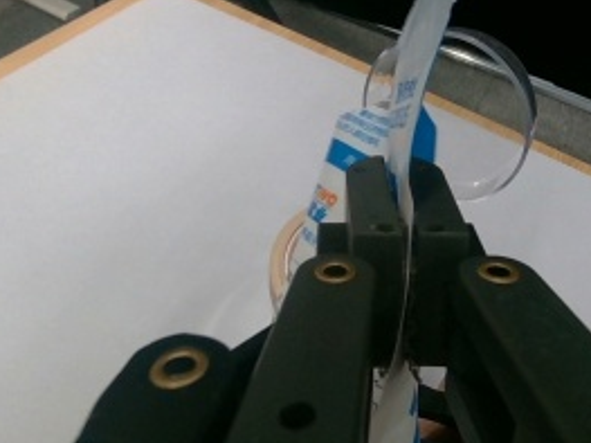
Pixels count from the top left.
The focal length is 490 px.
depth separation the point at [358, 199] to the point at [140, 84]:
34.0 centimeters
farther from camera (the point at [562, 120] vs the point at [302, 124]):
the point at [562, 120]
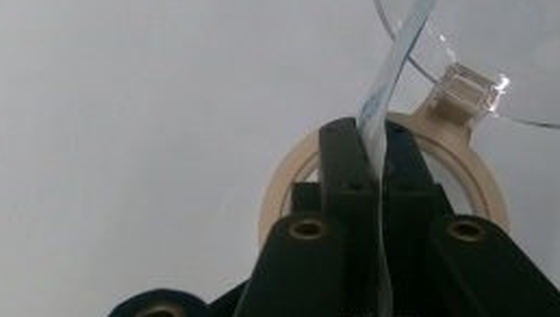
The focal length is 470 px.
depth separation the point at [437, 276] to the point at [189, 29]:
20.2 centimeters
